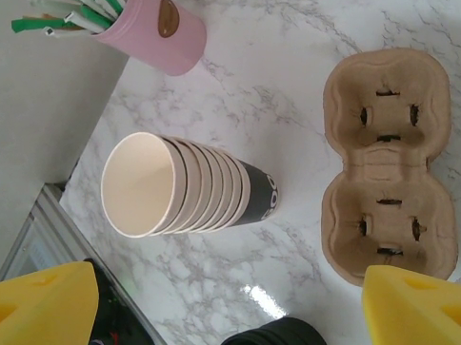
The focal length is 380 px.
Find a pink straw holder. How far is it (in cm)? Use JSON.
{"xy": [160, 34], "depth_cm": 52.0}
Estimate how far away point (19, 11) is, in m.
0.583
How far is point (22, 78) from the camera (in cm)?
63.4
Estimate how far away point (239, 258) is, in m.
0.480
